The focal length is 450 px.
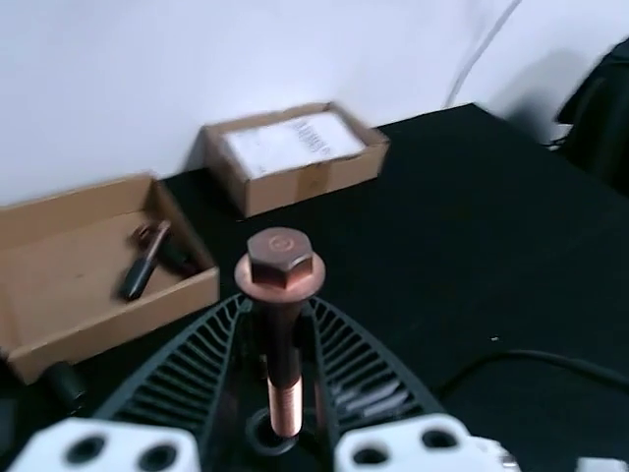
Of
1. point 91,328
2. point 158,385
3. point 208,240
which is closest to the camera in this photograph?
point 158,385

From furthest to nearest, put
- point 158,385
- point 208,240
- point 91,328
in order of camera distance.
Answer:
point 208,240 > point 91,328 > point 158,385

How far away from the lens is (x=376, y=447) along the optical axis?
6.9cm

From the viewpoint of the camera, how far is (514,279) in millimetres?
427

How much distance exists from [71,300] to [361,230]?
25.8 centimetres

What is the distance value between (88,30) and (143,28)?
4.2cm

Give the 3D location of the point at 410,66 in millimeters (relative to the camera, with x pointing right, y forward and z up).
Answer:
(134, 573, 209)

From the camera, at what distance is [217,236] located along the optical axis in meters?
0.408

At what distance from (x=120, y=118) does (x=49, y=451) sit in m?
0.390

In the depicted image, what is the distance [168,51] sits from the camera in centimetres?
39.1

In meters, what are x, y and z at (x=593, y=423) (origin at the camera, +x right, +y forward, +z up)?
(0.217, 0.336, -0.145)

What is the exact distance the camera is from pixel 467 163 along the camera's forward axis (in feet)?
1.802

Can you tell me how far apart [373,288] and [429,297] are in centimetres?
5.0

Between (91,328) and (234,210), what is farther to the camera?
(234,210)

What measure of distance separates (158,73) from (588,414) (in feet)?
1.473

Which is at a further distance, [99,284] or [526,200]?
[526,200]

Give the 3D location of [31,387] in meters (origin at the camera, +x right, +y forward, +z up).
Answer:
(-0.177, 0.290, -0.102)

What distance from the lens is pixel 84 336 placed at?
0.963 feet

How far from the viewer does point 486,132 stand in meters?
0.609

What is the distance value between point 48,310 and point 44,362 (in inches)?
2.04

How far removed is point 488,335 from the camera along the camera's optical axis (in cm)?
37.8

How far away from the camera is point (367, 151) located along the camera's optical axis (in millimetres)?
470

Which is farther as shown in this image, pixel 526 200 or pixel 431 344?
pixel 526 200
